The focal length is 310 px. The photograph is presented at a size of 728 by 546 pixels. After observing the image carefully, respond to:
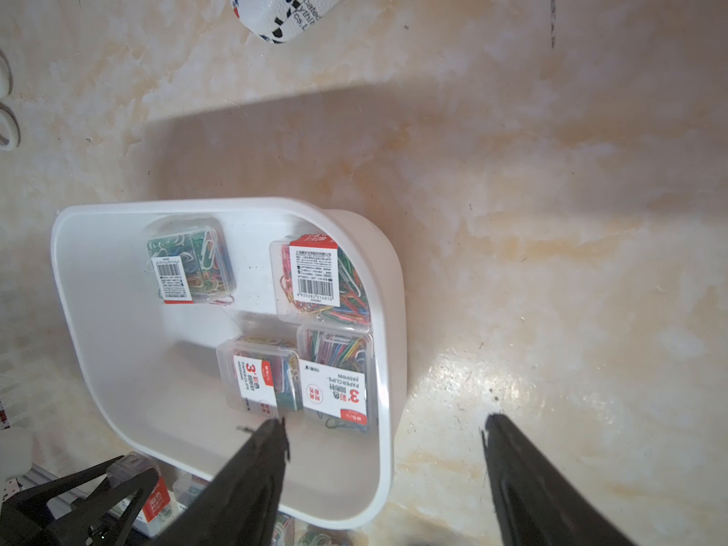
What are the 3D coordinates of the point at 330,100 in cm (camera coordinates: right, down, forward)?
(-1.9, -9.6, 18.2)

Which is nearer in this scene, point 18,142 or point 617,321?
point 617,321

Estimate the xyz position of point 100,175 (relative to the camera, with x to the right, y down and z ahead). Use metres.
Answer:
(-0.238, -0.083, 0.292)

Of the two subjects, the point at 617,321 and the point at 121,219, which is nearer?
the point at 617,321

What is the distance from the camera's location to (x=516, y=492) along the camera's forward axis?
0.075 m

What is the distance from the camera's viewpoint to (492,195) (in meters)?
0.155

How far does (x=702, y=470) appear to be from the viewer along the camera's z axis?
14.3 centimetres

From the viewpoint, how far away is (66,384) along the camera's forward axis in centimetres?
42.7

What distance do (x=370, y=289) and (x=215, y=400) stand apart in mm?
202

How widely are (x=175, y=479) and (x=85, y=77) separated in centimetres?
37.1

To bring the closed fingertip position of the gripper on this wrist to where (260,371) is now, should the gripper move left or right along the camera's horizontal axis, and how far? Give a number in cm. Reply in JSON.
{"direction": "left", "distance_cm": 7.9}

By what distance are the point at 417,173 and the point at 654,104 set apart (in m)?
0.105

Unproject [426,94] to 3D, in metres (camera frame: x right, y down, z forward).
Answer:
(0.033, -0.088, 0.158)

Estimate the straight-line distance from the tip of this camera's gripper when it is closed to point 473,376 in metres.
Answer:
0.105

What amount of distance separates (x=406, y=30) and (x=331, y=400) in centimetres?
20.4

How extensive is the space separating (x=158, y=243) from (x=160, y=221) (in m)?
0.016

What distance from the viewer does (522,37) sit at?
136 millimetres

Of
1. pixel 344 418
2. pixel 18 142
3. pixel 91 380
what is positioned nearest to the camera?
pixel 344 418

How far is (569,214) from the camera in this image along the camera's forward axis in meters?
0.142

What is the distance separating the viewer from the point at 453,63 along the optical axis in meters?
0.150

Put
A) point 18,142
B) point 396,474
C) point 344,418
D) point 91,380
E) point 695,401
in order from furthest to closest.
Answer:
point 18,142 → point 91,380 → point 396,474 → point 344,418 → point 695,401

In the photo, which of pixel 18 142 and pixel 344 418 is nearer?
pixel 344 418

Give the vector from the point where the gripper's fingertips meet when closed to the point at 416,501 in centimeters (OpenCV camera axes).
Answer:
(3.2, 10.6, 12.7)

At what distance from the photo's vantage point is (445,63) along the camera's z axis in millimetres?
151

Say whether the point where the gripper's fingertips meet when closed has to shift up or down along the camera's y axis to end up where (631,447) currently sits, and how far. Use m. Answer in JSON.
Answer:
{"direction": "down", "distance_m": 0.037}

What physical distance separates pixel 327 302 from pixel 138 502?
291mm

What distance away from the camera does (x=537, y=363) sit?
16.4 cm
